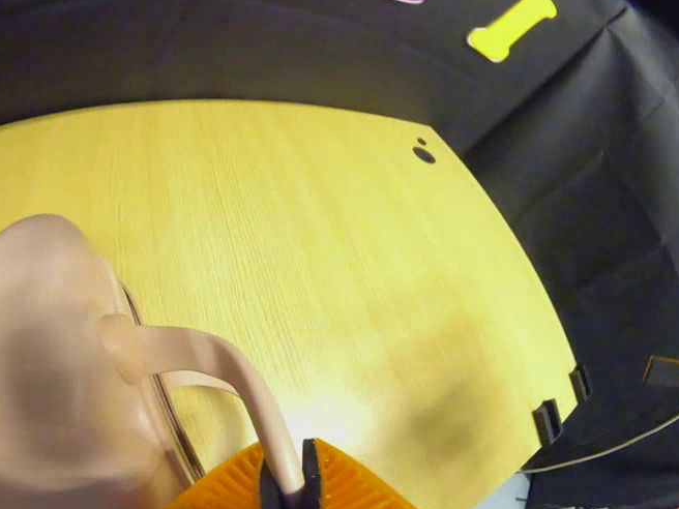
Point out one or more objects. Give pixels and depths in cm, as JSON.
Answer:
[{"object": "wooden table", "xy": [306, 225], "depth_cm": 42.6}]

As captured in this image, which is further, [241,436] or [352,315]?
[352,315]

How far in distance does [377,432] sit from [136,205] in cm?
39.8

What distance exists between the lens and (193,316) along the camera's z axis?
300mm

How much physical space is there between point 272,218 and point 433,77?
0.45 m

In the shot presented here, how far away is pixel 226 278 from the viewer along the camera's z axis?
13.28 inches

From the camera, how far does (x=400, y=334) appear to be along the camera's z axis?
391 mm

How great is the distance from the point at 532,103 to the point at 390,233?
61.3 cm

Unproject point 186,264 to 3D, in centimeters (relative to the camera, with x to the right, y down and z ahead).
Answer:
(-16.1, 0.9, 32.9)

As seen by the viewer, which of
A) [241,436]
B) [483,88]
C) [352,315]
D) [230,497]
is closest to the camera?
[230,497]

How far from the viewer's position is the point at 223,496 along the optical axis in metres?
0.07

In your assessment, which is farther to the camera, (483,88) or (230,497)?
(483,88)

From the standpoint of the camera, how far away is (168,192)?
1.205 feet

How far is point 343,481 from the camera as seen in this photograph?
89mm

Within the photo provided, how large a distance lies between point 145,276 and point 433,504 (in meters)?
0.43

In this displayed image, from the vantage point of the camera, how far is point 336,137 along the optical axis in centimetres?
56.3

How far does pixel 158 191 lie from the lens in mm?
362

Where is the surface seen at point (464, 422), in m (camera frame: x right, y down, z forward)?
(0.169, 0.237, 0.360)
